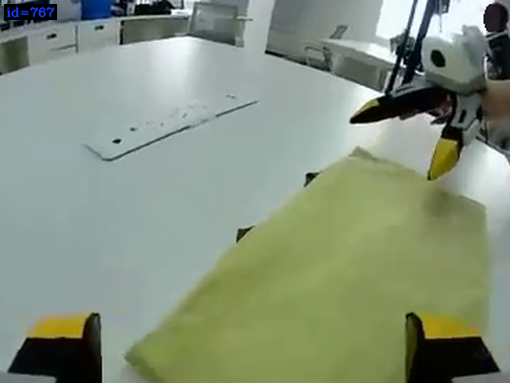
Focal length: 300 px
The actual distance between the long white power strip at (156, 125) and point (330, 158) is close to 0.23 metres.
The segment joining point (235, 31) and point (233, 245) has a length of 2.80 metres.
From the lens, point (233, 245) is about 0.22 metres away.
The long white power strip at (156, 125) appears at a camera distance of 0.36 metres.
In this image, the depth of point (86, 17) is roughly 1.78 metres.
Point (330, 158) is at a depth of 0.36 metres.
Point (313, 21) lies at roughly 4.14 metres from the camera.
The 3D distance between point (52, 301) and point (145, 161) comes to 0.18 metres.
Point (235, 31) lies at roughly 2.53 metres from the camera.
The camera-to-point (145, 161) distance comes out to 0.29 metres.
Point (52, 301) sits 0.15 metres from the camera.
